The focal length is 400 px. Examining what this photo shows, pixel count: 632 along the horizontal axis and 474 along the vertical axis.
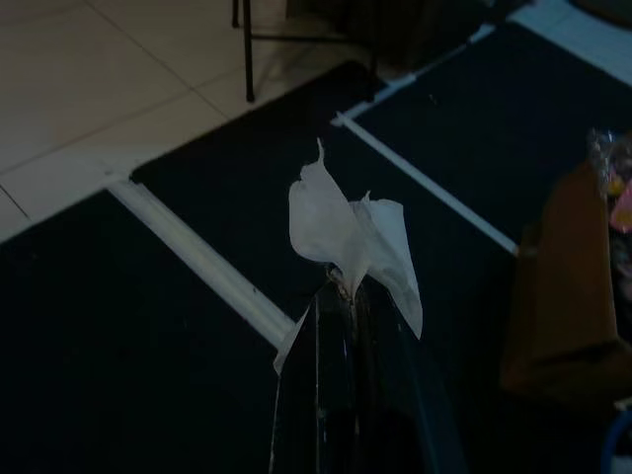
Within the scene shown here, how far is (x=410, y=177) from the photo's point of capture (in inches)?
43.71

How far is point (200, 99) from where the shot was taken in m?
1.159

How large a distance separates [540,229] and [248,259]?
2.276 feet

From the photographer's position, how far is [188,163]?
1013 millimetres

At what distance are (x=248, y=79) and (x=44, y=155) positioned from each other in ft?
1.823

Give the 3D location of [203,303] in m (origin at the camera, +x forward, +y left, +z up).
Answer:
(0.808, 0.225, -0.140)

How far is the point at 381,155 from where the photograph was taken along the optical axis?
113.9 cm

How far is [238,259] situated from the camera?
874mm

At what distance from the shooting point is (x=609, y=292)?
0.597 m

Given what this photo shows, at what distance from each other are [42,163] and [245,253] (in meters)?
0.543

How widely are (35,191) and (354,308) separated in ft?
3.439

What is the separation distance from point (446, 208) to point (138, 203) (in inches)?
30.37

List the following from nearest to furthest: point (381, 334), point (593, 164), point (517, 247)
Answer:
1. point (381, 334)
2. point (593, 164)
3. point (517, 247)

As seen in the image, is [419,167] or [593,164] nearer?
[593,164]

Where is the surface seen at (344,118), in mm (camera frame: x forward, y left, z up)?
(1208, -86, 351)

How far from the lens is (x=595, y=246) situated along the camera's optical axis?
68.3 centimetres

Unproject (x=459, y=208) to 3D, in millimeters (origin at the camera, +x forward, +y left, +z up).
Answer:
(1074, -387, 68)

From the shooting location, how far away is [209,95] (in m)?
1.175

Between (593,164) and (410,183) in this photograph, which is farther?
(410,183)

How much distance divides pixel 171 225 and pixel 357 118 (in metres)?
0.650

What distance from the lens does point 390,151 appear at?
3.800 ft

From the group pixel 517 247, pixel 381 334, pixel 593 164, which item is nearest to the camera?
pixel 381 334

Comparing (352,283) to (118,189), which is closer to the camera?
(352,283)
